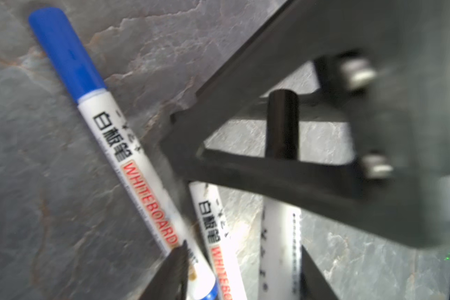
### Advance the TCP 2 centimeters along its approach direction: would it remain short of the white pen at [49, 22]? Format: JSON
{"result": true}

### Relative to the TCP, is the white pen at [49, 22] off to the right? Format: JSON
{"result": false}

